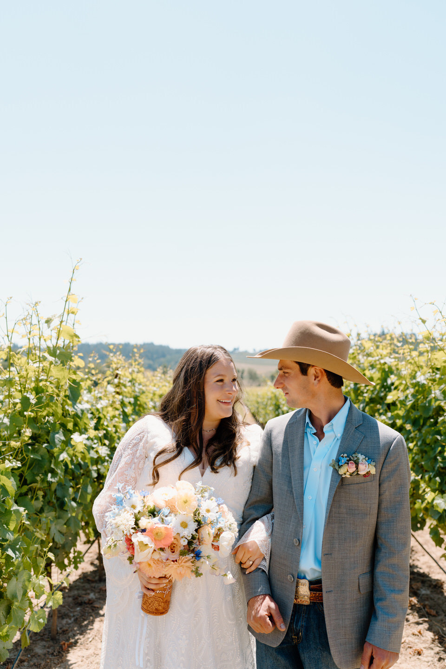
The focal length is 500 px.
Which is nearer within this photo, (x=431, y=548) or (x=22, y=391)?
(x=22, y=391)

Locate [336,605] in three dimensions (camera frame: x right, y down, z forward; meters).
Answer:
(0.48, 1.14, 2.09)

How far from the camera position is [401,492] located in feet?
6.99

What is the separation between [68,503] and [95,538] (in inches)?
67.9

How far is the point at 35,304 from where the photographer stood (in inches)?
137

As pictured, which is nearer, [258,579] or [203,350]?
[258,579]

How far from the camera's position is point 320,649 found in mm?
2133

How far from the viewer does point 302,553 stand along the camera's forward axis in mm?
2213

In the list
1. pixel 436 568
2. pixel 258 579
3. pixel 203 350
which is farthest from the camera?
pixel 436 568

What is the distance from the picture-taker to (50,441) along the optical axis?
3.31 m

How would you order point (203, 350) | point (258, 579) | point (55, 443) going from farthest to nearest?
1. point (55, 443)
2. point (203, 350)
3. point (258, 579)

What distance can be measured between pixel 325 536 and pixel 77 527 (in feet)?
7.44

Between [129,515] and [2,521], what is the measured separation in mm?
846

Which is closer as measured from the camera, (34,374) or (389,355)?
(34,374)

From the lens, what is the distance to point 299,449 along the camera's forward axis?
2318 mm

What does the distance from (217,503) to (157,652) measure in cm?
85

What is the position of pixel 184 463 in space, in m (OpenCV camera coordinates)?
(-0.20, 0.67, 2.57)

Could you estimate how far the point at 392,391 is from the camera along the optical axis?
5.08 meters

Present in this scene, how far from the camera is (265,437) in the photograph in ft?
8.43

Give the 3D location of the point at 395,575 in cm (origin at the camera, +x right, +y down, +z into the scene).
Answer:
(72, 101, 207)

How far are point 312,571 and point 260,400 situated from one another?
1350 centimetres

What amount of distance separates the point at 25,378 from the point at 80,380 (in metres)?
1.03

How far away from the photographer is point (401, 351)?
16.8 feet
